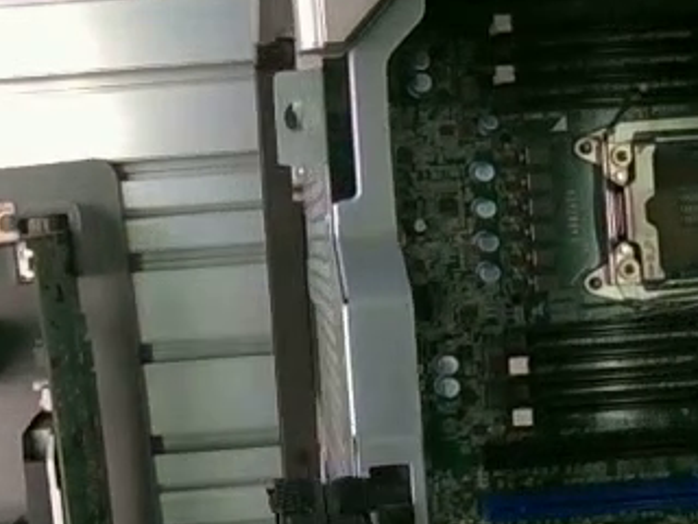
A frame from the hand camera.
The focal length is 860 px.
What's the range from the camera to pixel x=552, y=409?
Roughly 36.4 cm from the viewpoint.

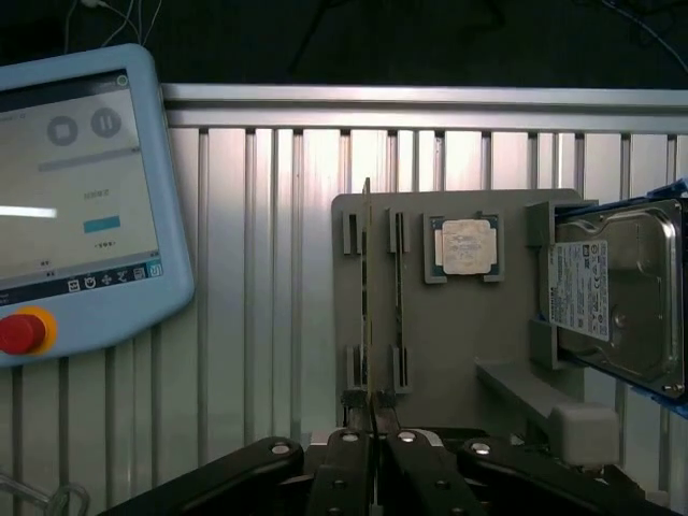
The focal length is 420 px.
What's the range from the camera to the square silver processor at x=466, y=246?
Roughly 33.5 cm from the viewpoint.

